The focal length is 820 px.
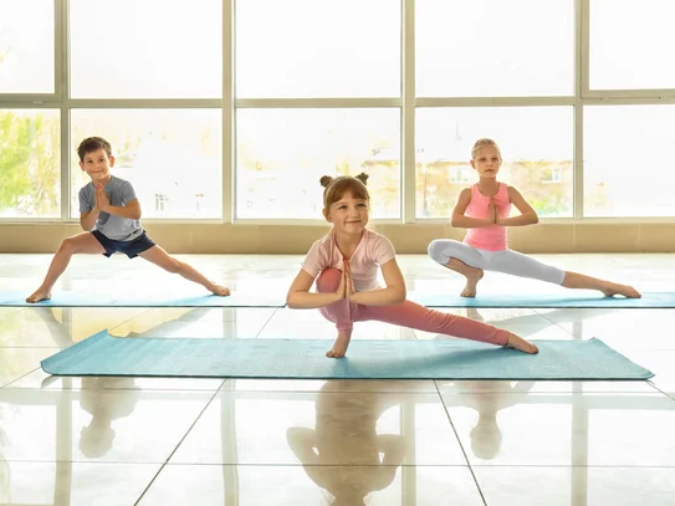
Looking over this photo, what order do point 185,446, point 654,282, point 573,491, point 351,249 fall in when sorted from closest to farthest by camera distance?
point 573,491 → point 185,446 → point 351,249 → point 654,282

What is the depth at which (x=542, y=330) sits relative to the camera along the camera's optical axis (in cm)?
290

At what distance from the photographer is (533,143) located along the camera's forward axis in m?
7.35

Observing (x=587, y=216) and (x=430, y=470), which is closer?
(x=430, y=470)

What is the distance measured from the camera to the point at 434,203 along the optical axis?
736 centimetres

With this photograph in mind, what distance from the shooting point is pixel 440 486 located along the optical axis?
1.31 m

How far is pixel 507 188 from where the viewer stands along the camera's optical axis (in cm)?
384

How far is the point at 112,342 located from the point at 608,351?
154cm

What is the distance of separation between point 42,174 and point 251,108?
2.02 m

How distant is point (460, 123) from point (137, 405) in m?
5.93

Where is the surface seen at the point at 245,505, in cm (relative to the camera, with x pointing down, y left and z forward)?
(38, 14, 124)

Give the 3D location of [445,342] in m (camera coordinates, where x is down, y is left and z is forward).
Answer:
(0.29, -0.35, 2.62)

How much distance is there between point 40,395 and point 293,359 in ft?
2.33

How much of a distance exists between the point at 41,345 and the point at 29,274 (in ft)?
8.97

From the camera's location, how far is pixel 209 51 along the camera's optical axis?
7405 millimetres

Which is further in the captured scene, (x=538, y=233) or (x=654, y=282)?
(x=538, y=233)

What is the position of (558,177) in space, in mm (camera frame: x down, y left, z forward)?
(-682, -1991, 7365)

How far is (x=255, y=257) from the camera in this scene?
6.74 metres

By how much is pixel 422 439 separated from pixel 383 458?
137 mm

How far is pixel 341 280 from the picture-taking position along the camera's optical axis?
7.56 feet

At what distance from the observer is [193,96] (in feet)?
24.3

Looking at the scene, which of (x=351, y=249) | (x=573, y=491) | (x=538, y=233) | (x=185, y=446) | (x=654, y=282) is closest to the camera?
(x=573, y=491)

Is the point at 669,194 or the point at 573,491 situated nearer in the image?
the point at 573,491
